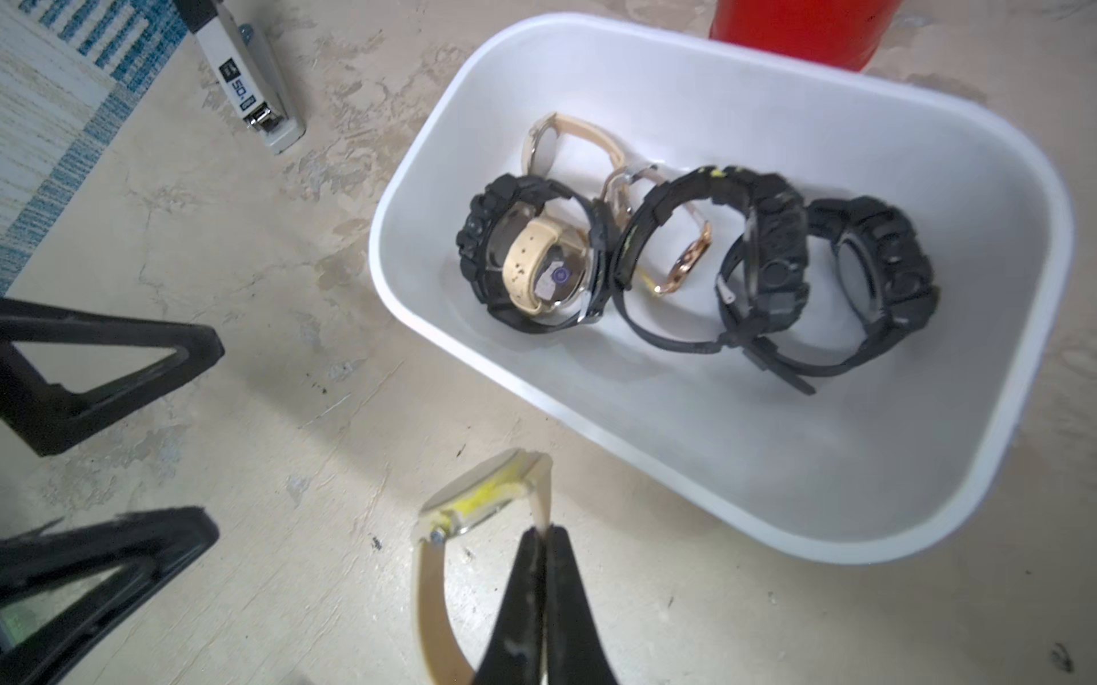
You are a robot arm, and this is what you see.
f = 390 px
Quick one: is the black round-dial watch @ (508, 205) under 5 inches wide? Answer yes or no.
yes
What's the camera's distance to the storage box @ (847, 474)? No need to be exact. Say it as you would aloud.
seven inches
